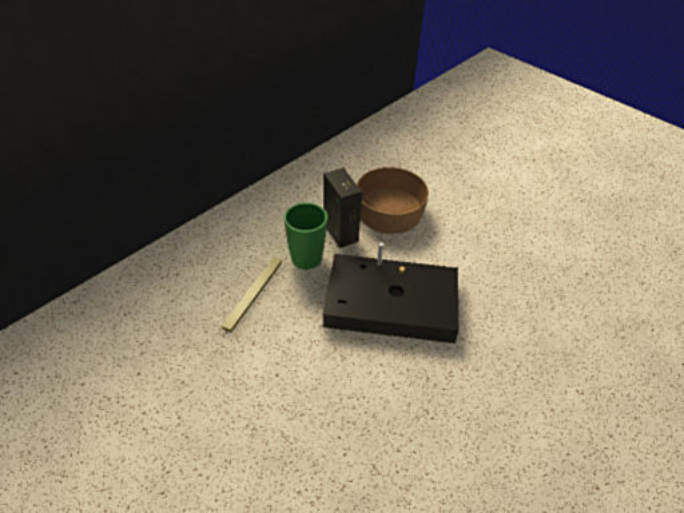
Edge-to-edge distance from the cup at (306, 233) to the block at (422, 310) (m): 0.017
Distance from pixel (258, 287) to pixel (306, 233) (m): 0.101
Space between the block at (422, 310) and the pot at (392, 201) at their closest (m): 0.073
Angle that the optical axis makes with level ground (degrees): 47
